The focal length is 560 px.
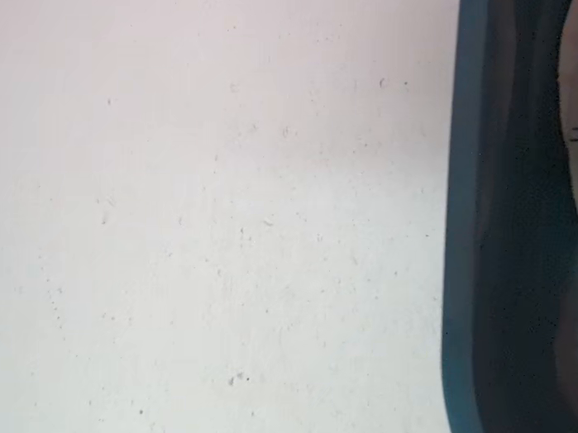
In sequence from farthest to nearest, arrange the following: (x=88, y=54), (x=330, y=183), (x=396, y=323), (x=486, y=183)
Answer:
(x=88, y=54) > (x=330, y=183) > (x=396, y=323) > (x=486, y=183)

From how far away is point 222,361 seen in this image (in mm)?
253

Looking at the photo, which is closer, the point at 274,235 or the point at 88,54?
the point at 274,235

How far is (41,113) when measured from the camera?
34.2cm

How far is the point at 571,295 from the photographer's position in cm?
18.6

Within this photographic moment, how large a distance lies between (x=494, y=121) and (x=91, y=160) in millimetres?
234

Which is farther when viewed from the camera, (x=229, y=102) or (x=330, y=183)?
(x=229, y=102)

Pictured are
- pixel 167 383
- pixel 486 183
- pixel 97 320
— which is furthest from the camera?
pixel 97 320

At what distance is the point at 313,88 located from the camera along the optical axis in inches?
9.94

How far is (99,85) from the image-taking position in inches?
12.67

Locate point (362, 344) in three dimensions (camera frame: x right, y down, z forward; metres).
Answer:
(0.029, 0.047, 0.223)

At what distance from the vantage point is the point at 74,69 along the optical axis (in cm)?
33.5

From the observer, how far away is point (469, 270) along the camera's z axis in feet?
0.450

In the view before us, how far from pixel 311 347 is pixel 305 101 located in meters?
0.102

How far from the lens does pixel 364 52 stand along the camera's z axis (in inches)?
9.57

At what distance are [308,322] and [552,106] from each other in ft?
0.405

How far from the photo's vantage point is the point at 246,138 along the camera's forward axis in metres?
0.267

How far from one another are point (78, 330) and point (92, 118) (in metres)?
0.110

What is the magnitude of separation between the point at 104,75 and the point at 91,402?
167mm

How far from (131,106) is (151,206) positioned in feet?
0.189

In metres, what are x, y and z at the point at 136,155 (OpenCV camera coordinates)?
(-0.082, -0.031, 0.299)

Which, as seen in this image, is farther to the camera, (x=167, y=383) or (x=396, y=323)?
(x=167, y=383)

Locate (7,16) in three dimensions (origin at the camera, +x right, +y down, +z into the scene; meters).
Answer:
(-0.191, -0.126, 0.377)
